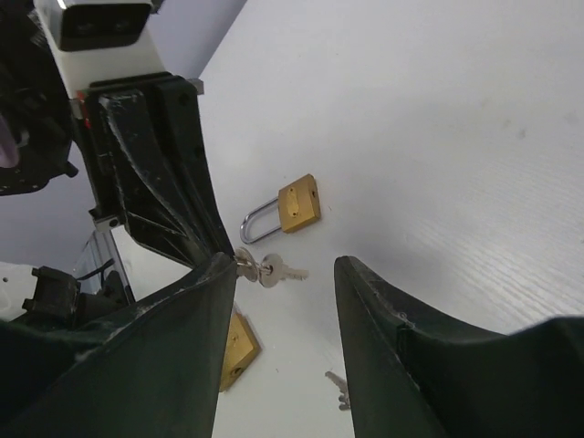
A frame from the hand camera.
How far to go forward till I'm level with the brass padlock seen at (297, 201)? Answer in m. Return JSON.
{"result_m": 0.183}

How far to the left or right of where the gripper is pointing is the brass padlock seen at (297, 201)? Answer in m. Return JSON. Positive means right.
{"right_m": 0.010}

Is the key seen at (275, 271) still farther away than 0.045 m along the line the tool tip is pointing? Return JSON.
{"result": false}

How much do the fingers need to go left or right to get in line with the key seen at (275, 271)? Answer in m. Return JSON. Count right as positive.
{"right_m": -0.006}

